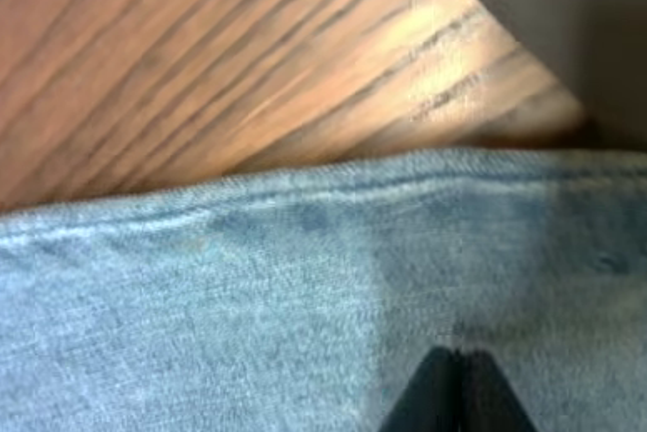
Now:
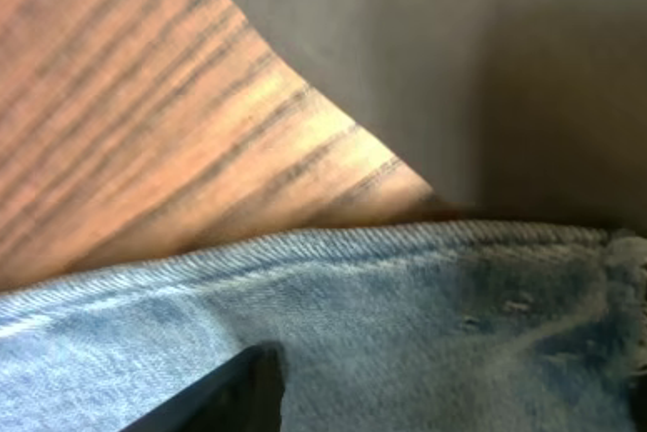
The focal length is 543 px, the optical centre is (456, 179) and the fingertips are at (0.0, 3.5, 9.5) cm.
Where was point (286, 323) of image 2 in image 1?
[423, 242]
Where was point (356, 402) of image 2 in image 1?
[476, 326]
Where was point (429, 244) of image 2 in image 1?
[584, 170]
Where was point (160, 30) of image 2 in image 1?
out of view
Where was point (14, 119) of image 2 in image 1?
[186, 33]
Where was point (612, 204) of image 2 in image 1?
out of view
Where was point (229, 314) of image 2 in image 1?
[372, 227]
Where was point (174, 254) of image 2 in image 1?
[332, 162]
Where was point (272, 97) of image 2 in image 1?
[429, 25]
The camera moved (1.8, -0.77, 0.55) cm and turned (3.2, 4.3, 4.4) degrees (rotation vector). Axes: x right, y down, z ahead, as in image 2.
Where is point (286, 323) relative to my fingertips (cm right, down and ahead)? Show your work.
In image 1: (423, 242)
Lens distortion: small
Corrected for the turn = (423, 242) rotated by (-3.2, -4.3, -4.4) degrees = (388, 277)
Shift in x = 388 - 286 = 102 px
Pixels from centre = 388 - 456 = -68 px
Depth = (focal length * move right - pixels from centre * move ahead) / shift = (543 * 1.8 - (-68) * 0.55) / 102 = (977.4 - (-37.4)) / 102 = 1014.8 / 102 = 9.9 cm
Right of the camera = (x - centre x) * depth / focal length = (286 - 456) * 9.9 / 543 = -3.1 cm
Down from the camera = (y - centre y) * depth / focal length = (323 - 179) * 9.9 / 543 = 2.6 cm
Offset = (right, down, depth) - fingertips = (-3.1, 2.6, 9.9) - (0.0, 3.5, 9.5) = (-3.1, -0.9, 0.4) cm
Between the fingers? maybe
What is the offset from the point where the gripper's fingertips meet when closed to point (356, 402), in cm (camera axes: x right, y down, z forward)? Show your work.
In image 1: (476, 326)
Lens distortion: small
Corrected for the turn = (476, 326) rotated by (-3.2, -4.3, -4.4) degrees = (448, 359)
Shift in x = 448 - 356 = 92 px
Pixels from centre = 448 - 456 = -8 px
Depth = (focal length * move right - pixels from centre * move ahead) / shift = (543 * 1.8 - (-8) * 0.55) / 92 = (977.4 - (-4.4)) / 92 = 981.8 / 92 = 10.7 cm
Right of the camera = (x - centre x) * depth / focal length = (356 - 456) * 10.7 / 543 = -2.0 cm
Down from the camera = (y - centre y) * depth / focal length = (402 - 179) * 10.7 / 543 = 4.4 cm
Offset = (right, down, depth) - fingertips = (-2.0, 4.4, 10.7) - (0.0, 3.5, 9.5) = (-2.0, 0.9, 1.2) cm
Between the fingers? maybe
